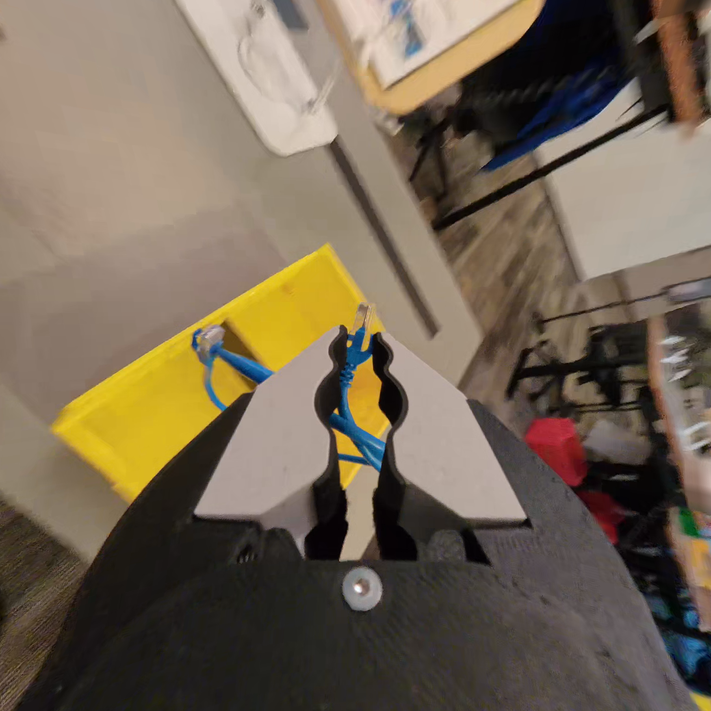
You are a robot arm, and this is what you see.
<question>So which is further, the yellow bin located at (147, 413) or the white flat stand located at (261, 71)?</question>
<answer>the white flat stand</answer>
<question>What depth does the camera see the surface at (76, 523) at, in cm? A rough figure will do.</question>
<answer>approx. 28 centimetres</answer>
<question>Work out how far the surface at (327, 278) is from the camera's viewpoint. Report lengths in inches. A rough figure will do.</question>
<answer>approx. 16 inches</answer>
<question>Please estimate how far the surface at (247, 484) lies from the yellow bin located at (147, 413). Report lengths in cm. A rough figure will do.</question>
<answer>approx. 31 centimetres</answer>
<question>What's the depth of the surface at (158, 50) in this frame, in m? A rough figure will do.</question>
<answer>approx. 0.40 metres</answer>
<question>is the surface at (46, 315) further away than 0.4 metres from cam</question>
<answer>no</answer>
